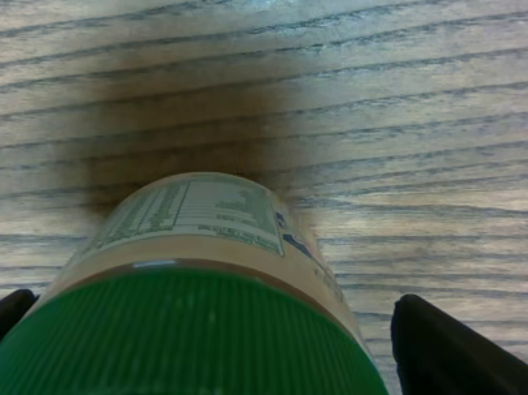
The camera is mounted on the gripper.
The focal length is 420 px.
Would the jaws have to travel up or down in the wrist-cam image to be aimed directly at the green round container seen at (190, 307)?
Up.
